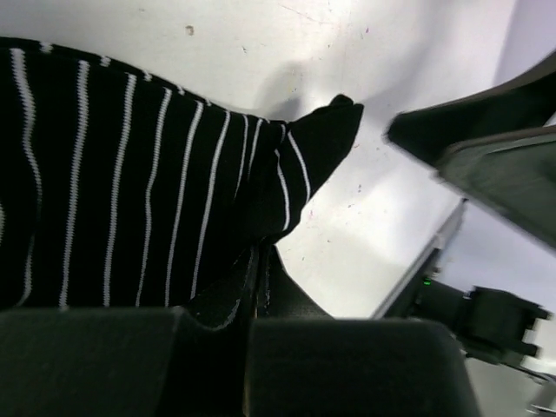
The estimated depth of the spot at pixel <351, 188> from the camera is 23.8 centimetres.
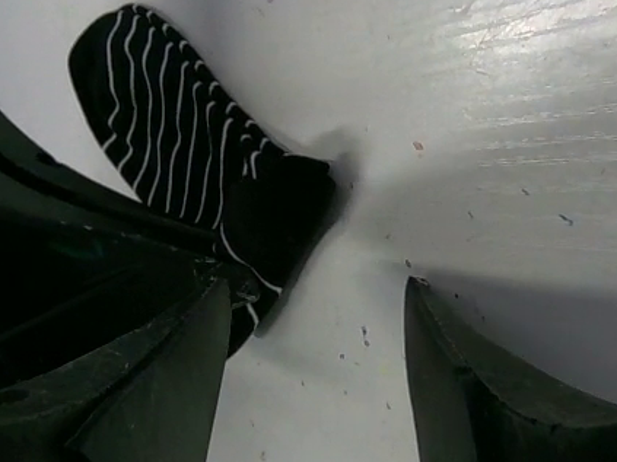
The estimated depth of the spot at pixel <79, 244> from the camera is 18.0 centimetres.
